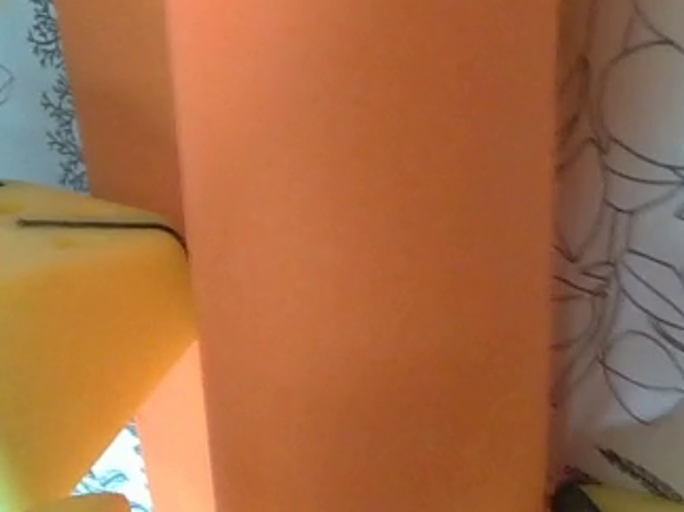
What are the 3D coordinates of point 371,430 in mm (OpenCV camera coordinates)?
(3, 17, 81)

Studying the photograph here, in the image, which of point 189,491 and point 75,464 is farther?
point 189,491

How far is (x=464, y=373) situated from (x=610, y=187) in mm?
22

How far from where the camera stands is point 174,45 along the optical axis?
81 millimetres

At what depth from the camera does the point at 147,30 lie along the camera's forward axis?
11.2cm

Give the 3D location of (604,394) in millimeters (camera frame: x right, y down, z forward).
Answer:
(27, 14, 87)

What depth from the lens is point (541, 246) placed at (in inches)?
3.11

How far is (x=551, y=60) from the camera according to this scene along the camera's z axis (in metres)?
0.073

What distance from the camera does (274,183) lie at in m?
0.075

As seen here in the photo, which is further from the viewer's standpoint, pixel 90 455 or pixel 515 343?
pixel 90 455

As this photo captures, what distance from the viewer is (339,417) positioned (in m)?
0.082

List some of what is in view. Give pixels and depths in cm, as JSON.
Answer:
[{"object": "paper", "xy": [356, 233], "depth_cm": 7.4}]

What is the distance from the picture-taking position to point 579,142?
0.079 m

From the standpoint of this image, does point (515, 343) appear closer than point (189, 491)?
Yes

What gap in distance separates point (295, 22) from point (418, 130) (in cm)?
1.4

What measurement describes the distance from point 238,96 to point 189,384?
0.218 ft

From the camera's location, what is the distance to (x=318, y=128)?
0.071 meters
